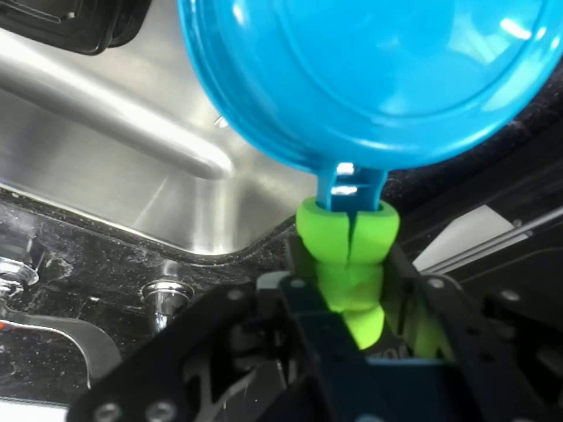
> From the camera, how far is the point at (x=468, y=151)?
27.6cm
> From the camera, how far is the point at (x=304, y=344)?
9.3cm
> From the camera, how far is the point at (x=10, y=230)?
34.2cm
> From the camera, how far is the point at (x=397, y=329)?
14.7cm
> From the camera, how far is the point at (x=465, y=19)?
10.9cm
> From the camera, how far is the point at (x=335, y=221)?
14.4cm
